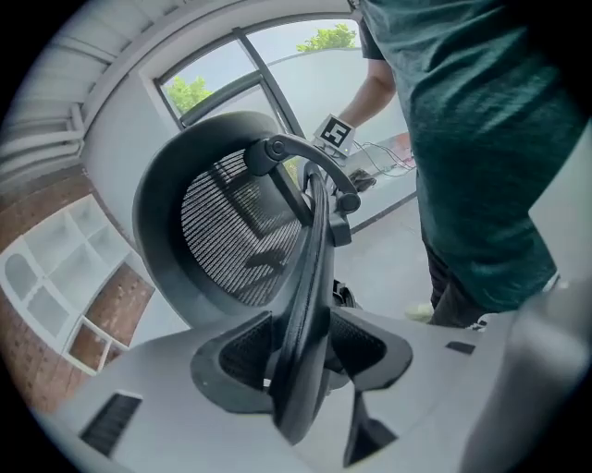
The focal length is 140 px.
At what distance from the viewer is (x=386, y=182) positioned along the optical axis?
4.340 ft

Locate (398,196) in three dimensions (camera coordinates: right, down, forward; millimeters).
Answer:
(1180, -477, 1394)

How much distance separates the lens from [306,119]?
109.5 cm

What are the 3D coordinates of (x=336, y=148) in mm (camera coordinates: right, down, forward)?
(85, -194, 269)

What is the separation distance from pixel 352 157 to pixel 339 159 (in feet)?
4.705

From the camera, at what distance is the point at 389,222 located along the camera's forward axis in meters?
1.390

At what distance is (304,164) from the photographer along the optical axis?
1.091 ft

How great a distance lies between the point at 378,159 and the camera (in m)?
1.427

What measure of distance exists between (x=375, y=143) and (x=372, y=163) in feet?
0.840

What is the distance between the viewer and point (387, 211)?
1.452 metres

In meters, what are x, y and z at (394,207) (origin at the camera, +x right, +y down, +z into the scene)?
(1.150, -0.350, 1.442)

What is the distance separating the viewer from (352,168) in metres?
1.451

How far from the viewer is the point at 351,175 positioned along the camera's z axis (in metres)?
1.398

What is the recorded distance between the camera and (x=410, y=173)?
1.296 metres
